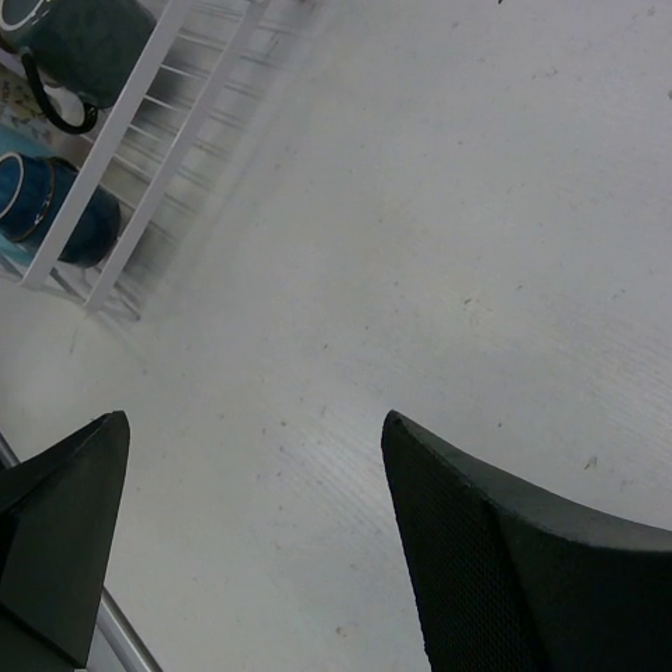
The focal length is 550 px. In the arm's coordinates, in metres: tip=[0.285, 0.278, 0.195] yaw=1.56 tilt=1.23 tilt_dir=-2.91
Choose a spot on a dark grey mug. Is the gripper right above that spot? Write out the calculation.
Dark grey mug: at (88, 42)
Spot straight below the gripper: (445, 455)
Error right in the image ≈ -0.198 m
Error up in the image ≈ 0.300 m
Image right, in the arm's axes = (cos(yaw), sin(yaw)) = (cos(1.56), sin(1.56)) = (0.011, 1.000)
Image up, in the arm's axes = (-sin(yaw), cos(yaw)) = (-1.000, 0.011)
Move = error right × image right + error up × image up = -0.198 × (0.011, 1.000) + 0.300 × (-1.000, 0.011) = (-0.302, -0.195) m
New position = tip + move = (0.285, 0.278) + (-0.302, -0.195) = (-0.017, 0.083) m
Distance to move = √((-0.302)² + (-0.195)²) = 0.359 m
Lined up (within 0.02 m)? 0.359 ≥ 0.02, so no
